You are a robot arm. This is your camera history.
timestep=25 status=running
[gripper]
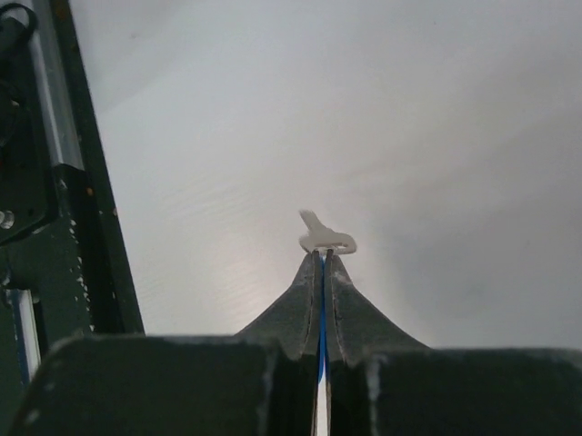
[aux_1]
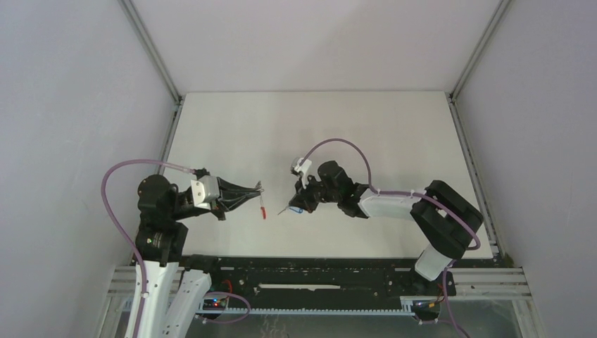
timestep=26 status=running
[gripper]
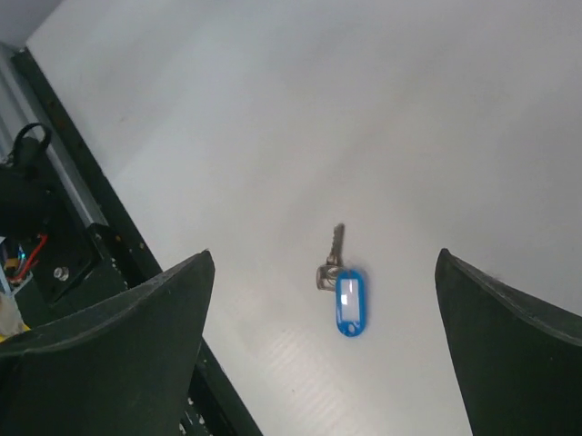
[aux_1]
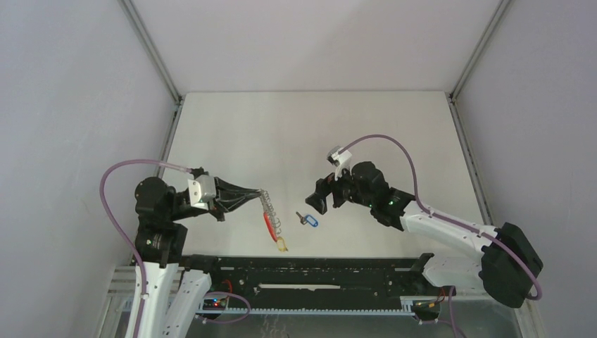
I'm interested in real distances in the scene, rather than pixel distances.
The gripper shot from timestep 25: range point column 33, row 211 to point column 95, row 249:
5.5 centimetres
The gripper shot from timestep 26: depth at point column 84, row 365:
7.3 centimetres
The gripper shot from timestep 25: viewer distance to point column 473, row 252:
19.8 centimetres
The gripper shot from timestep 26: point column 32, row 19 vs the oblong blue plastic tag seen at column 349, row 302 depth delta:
30.1 centimetres
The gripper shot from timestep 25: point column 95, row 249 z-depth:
29.9 centimetres
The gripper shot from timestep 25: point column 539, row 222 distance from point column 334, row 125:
12.8 centimetres
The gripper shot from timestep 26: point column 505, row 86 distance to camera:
27.9 centimetres
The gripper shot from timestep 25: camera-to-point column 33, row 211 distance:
30.5 centimetres
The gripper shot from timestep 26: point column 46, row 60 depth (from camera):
52.3 centimetres
